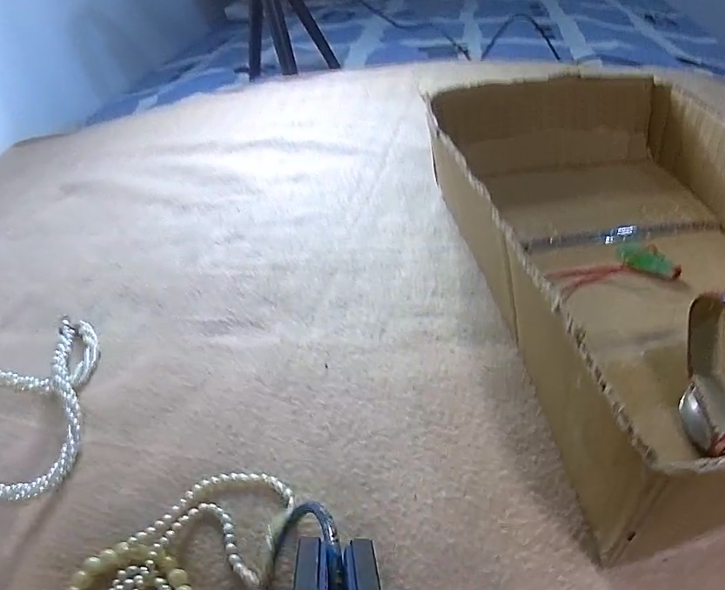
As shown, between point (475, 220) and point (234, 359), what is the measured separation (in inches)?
5.16

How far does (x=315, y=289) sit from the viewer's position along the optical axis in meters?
0.283

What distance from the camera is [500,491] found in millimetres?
179

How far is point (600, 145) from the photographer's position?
1.077 feet

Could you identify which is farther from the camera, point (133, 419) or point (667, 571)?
point (133, 419)

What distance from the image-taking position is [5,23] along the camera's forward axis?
60.0 cm

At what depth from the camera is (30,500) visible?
210mm

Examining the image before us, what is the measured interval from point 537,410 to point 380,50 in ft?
1.994

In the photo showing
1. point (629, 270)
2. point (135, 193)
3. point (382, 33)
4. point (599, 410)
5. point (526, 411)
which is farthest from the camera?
point (382, 33)

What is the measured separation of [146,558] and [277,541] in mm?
54

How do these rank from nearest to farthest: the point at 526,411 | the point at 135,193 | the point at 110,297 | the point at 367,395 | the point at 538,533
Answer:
the point at 538,533, the point at 526,411, the point at 367,395, the point at 110,297, the point at 135,193

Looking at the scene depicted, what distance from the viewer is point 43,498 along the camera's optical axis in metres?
0.209

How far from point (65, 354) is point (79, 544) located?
13.4cm

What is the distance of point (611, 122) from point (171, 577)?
1.184 feet

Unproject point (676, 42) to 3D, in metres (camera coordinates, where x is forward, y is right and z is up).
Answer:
(0.657, 0.476, 0.414)

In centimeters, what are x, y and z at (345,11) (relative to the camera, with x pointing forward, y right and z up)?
(94.1, -2.1, 55.5)

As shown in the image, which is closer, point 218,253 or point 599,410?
point 599,410

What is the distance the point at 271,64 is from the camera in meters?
0.679

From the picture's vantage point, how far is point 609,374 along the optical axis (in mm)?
203

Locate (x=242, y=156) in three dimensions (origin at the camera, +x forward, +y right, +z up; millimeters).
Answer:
(437, -98, 120)

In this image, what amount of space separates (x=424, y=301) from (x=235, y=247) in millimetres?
134

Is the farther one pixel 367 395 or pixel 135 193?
pixel 135 193

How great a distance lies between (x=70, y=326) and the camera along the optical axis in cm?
30.6
